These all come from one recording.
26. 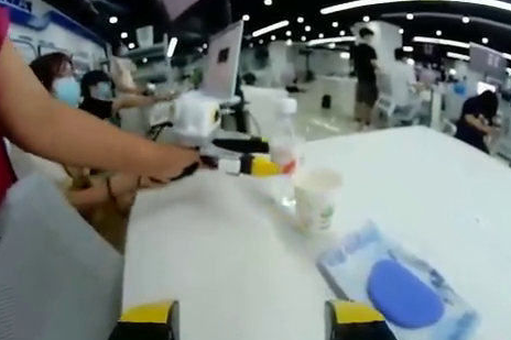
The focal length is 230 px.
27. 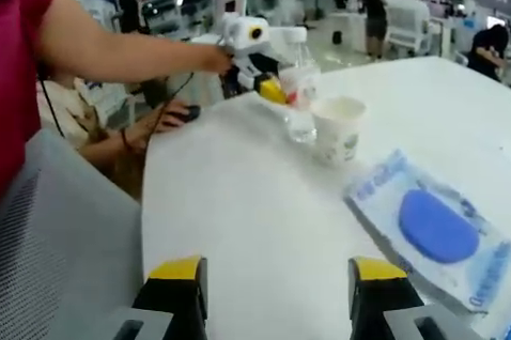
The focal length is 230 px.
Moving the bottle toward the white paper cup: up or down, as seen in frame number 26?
down
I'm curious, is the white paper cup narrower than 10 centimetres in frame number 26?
Yes.
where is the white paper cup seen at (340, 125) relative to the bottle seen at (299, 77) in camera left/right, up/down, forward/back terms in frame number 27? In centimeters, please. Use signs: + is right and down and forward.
(4.1, 7.5, -4.6)
